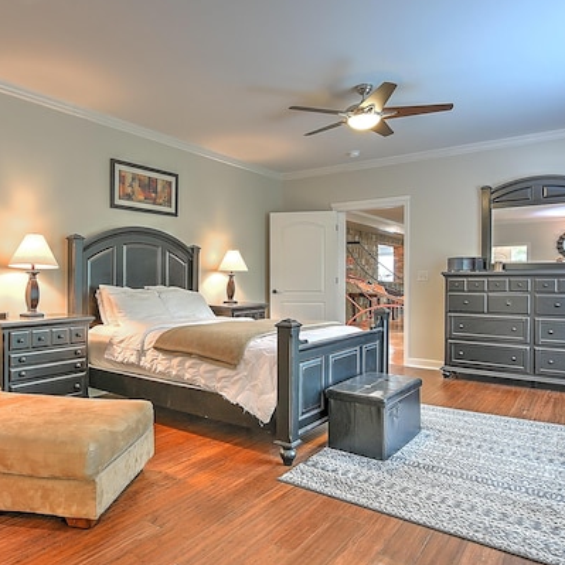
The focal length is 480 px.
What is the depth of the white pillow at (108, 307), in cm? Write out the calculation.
Opposite edges: (107, 285), (106, 325)
True size ~ 35.5 cm
Apparent size = sqrt((107 - 106)**2 + (325 - 285)**2) = 40 px
Depth = focal length * true size / apparent size = 480 * 35.5 / 40 = 426.0 cm
